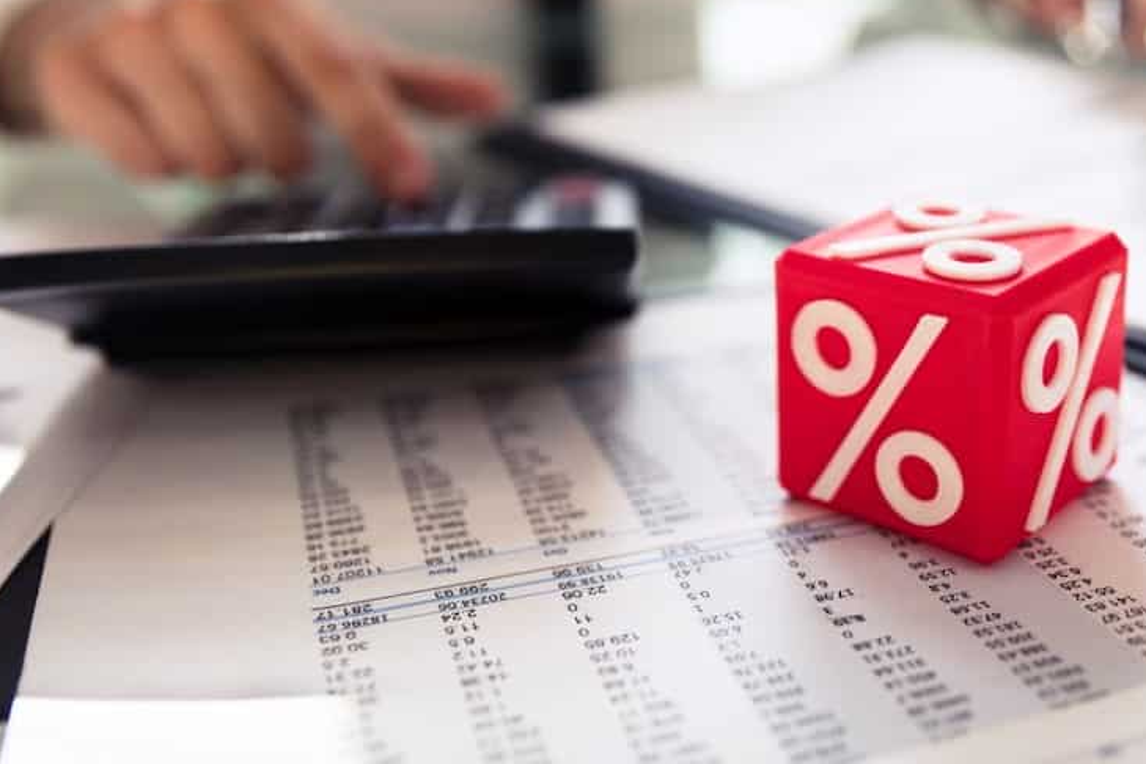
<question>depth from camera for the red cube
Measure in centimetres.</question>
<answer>35.3 cm.</answer>
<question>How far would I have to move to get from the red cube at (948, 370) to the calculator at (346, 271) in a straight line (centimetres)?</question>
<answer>Approximately 13.2 cm.</answer>
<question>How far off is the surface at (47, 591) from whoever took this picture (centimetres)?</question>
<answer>About 35.2 cm.</answer>
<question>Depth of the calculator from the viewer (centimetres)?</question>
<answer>Somewhere near 39.5 cm.</answer>
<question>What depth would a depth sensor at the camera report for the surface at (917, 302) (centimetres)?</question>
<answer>It's about 35.4 cm away.</answer>
